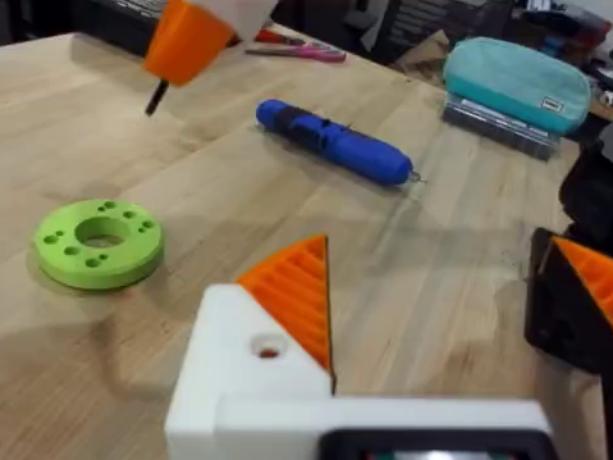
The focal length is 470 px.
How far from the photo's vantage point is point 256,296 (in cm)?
12.7

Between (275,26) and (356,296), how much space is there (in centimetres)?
72.0

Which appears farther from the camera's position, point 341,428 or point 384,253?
point 384,253

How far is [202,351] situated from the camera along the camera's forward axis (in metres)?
0.105

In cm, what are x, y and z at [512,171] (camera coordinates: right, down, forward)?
(30.8, -8.8, 68.3)

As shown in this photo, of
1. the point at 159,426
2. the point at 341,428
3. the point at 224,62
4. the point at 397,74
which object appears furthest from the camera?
the point at 397,74

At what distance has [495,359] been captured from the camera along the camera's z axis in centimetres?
37.9

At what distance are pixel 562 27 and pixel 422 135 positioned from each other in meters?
1.153

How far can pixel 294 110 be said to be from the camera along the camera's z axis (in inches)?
22.88

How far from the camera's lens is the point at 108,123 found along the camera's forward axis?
52.9 cm

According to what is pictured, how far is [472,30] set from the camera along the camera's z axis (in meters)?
1.576

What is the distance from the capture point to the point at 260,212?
0.464 m

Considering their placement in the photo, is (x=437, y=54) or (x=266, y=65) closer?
(x=266, y=65)

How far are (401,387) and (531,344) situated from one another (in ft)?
0.475

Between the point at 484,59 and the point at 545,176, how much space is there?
0.218m

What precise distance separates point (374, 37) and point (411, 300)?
5.176ft

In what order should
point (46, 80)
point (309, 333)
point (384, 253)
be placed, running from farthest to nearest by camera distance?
1. point (46, 80)
2. point (384, 253)
3. point (309, 333)

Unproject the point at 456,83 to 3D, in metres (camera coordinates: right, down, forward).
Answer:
(0.250, -0.243, 0.768)

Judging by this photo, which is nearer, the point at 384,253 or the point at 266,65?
the point at 384,253

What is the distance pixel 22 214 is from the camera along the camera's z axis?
39.1 cm

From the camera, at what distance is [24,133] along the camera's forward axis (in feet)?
1.570

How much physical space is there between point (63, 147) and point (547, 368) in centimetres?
49.5

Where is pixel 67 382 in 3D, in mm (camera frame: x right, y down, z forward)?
(-144, 92, 288)
